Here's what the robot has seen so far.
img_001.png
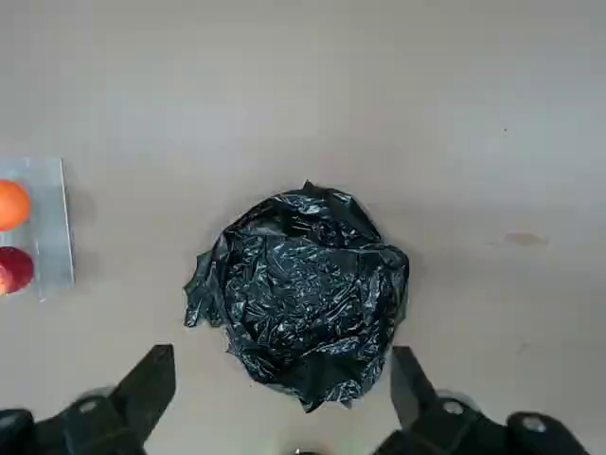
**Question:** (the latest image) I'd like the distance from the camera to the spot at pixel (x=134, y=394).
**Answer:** 10.8 centimeters

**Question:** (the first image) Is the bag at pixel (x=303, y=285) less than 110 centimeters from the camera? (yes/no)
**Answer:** yes

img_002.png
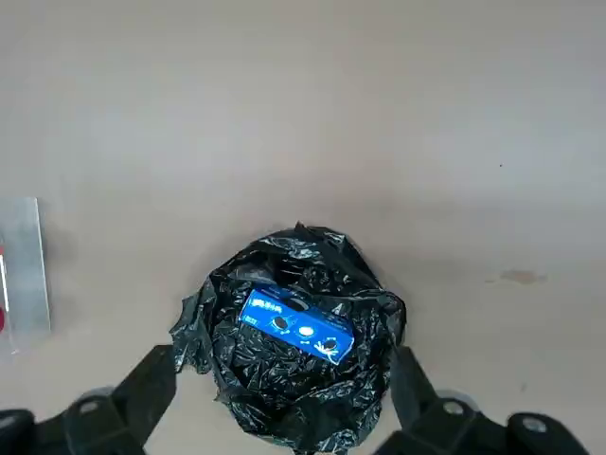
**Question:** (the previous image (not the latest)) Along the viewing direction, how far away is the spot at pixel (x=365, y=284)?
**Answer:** 64.5 centimeters

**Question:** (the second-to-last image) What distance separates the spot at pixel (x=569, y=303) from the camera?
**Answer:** 66.0 centimeters

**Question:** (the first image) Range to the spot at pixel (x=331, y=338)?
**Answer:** 66.1 centimeters

